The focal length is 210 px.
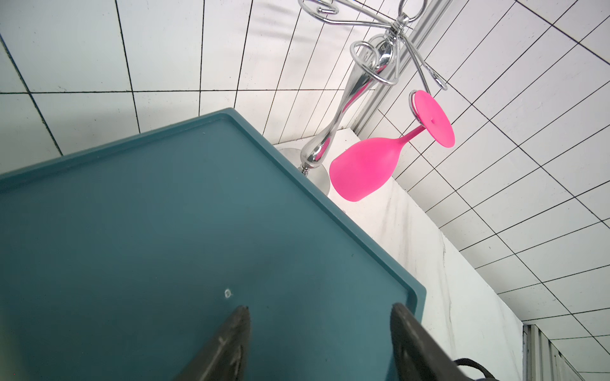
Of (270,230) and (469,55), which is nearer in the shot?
(270,230)

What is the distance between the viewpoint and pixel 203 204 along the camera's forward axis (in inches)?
5.20

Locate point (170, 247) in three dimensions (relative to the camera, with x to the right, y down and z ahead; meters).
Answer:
(-0.078, 0.028, 0.116)

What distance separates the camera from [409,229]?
0.552m

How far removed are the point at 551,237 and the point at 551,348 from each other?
28.5cm

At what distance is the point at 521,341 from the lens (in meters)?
0.510

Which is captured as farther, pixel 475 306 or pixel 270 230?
pixel 475 306

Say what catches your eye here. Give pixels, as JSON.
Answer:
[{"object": "upside-down pink glass", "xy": [366, 168]}]

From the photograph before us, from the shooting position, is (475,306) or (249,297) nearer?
(249,297)

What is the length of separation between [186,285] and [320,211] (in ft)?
0.295

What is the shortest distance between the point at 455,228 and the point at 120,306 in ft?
2.344

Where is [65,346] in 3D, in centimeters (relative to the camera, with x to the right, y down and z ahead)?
(-10.3, 5.9, 8.8)

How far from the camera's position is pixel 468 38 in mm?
472

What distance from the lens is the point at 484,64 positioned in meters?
0.466

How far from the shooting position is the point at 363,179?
1.044 feet

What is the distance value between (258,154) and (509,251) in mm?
678

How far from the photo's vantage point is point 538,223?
487 millimetres

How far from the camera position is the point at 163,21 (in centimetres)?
22.3
